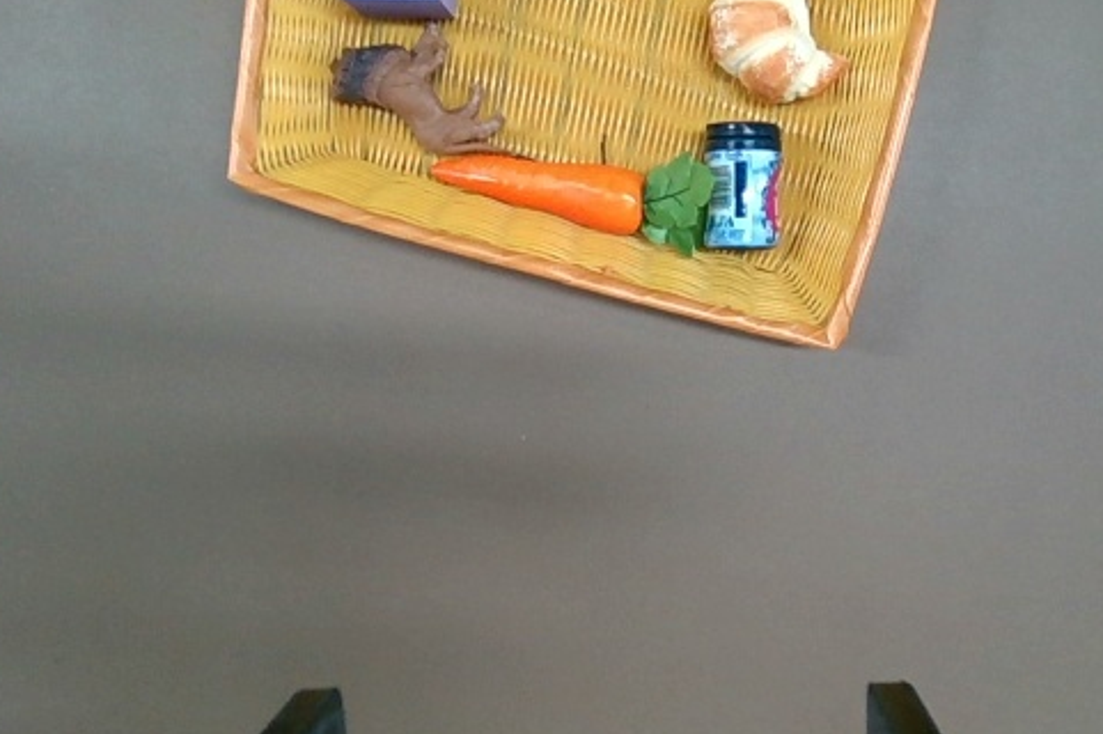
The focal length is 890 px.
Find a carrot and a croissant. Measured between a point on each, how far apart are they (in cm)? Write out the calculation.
Carrot: at (599, 198), depth ≈ 56.7 cm
Croissant: at (762, 44), depth ≈ 54.6 cm
Gap across the image ≈ 13.7 cm
Depth gap = 56.7 - 54.6 = 2.1 cm
Straight-line distance = √(gap across the image² + depth gap²) = √(13.7² + 2.1²) = 13.9 cm
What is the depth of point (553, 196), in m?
0.573
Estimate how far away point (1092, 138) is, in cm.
59.4
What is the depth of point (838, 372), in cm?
61.9
